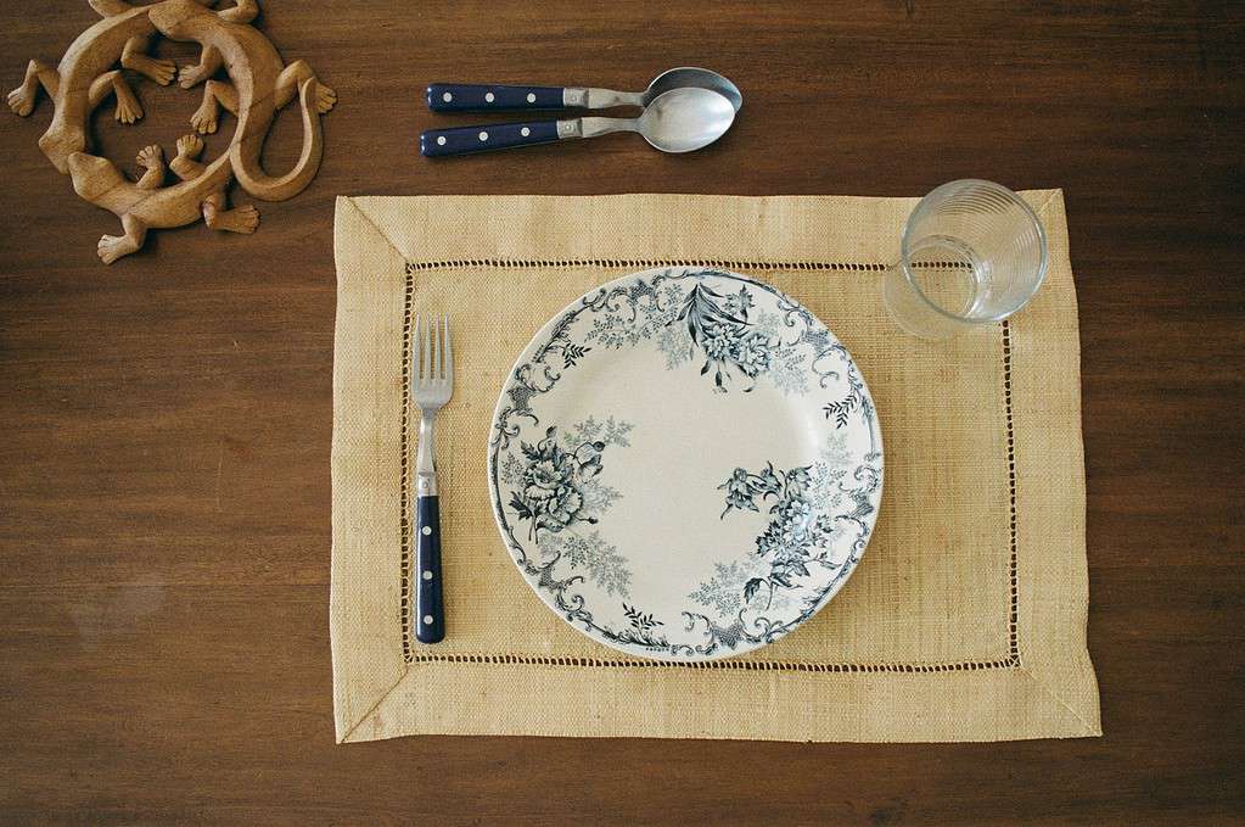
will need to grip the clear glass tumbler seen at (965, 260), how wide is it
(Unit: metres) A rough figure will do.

I'd put it at 0.09 metres.

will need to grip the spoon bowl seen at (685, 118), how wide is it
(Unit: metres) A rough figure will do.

I'd put it at 0.04 metres.

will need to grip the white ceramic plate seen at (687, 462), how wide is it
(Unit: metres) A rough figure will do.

I'd put it at 0.24 metres.

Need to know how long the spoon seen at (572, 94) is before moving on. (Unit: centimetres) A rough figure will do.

Somewhere around 20 centimetres.

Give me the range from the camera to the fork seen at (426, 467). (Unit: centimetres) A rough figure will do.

Roughly 62 centimetres.

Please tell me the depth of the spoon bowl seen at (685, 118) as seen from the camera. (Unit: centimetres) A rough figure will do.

I'd estimate 64 centimetres.

